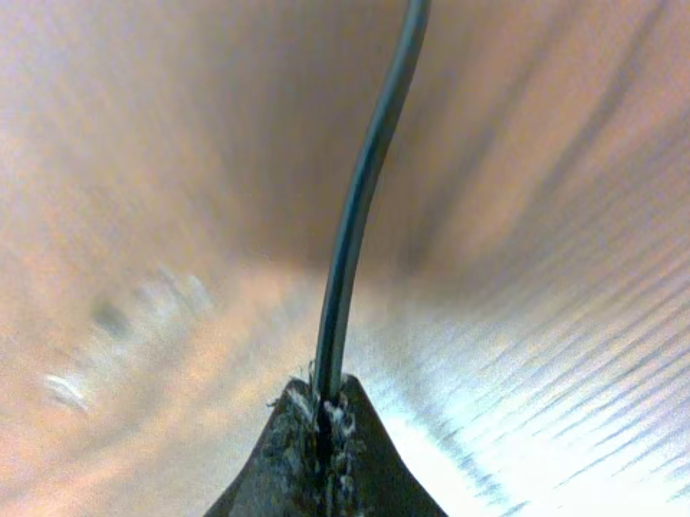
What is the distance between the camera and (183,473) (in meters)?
0.16

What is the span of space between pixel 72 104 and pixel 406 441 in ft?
0.55

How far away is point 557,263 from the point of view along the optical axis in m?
0.14

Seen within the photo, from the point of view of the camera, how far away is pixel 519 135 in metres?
0.14

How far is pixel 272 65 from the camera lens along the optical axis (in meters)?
0.15

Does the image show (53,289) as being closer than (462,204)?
No

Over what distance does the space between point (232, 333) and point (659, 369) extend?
5.02 inches

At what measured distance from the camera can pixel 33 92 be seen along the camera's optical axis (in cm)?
17.0

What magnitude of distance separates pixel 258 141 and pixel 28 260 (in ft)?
0.34

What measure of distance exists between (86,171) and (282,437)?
0.14 meters

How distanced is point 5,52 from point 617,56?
213mm

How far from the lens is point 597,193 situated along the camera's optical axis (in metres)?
0.14

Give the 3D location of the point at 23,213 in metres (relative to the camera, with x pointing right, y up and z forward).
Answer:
(-0.125, 0.018, 0.172)

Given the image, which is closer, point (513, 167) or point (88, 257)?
point (513, 167)

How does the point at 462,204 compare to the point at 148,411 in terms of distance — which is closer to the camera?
the point at 462,204

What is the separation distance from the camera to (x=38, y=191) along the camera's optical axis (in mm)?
171

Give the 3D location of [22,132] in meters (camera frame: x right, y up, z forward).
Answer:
(-0.125, 0.049, 0.171)

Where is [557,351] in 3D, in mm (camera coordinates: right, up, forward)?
(61, -27, 139)

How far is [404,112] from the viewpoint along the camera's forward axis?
0.474 feet

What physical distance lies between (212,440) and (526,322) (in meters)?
0.11

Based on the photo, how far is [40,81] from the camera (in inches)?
6.65
